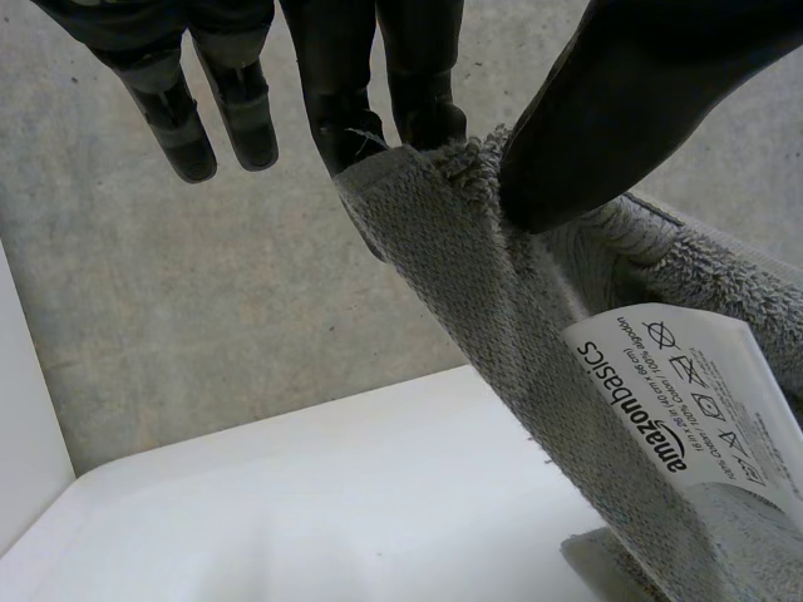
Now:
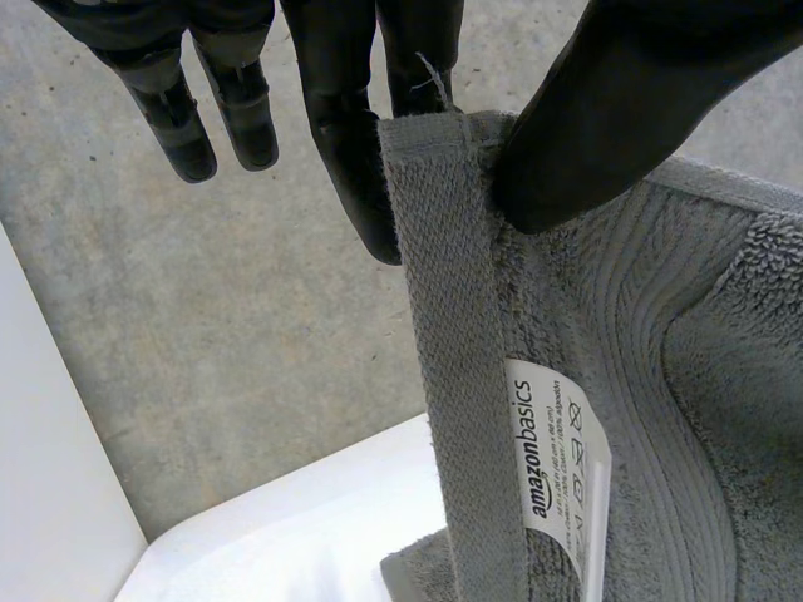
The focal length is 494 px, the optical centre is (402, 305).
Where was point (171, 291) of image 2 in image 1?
[137, 230]
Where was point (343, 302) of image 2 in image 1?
[309, 270]
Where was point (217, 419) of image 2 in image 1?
[165, 365]
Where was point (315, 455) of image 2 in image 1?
[258, 415]
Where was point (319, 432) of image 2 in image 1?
[265, 393]
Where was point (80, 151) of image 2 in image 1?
[62, 70]
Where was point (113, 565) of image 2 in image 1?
[36, 492]
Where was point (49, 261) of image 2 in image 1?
[13, 178]
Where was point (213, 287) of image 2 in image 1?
[181, 234]
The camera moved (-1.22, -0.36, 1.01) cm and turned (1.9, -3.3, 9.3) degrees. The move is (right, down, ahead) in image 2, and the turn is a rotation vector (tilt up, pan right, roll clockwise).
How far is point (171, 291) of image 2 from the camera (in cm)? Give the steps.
Same point in image 1: (137, 230)
Lens distortion: small
Corrected for the turn = (137, 230) rotated by (-1.9, 3.3, -9.3) degrees = (166, 289)
Disparity in x = 166 - 171 = -5 px, too small to triangulate
Estimated depth: about 62.8 cm
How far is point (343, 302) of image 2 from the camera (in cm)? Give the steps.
Same point in image 1: (309, 270)
Lens distortion: small
Corrected for the turn = (309, 270) rotated by (-1.9, 3.3, -9.3) degrees = (335, 300)
Disparity in x = 335 - 343 = -8 px, too small to triangulate
Estimated depth: about 67.1 cm
